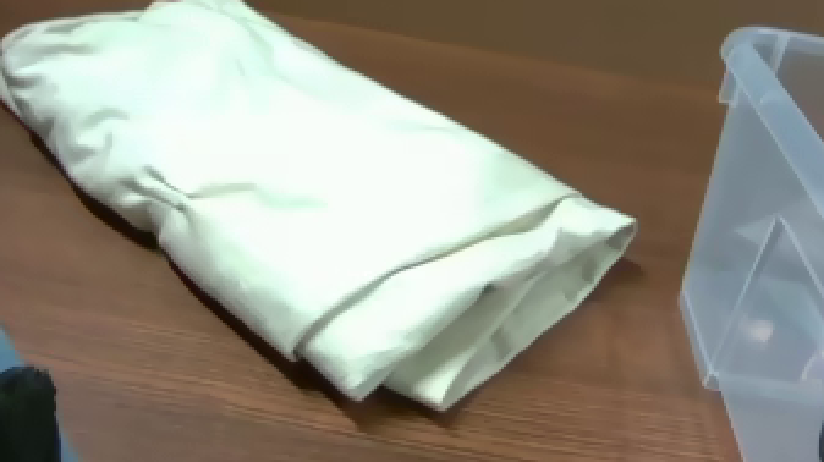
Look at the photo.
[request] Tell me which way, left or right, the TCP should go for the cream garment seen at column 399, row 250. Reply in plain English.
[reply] Left, judging by the image.
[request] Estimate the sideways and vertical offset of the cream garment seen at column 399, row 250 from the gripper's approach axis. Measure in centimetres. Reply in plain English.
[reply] You'd move 1.9 centimeters left and 11.9 centimeters down.
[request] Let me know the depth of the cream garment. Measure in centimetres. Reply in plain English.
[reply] The cream garment sits about 33.0 centimeters away.
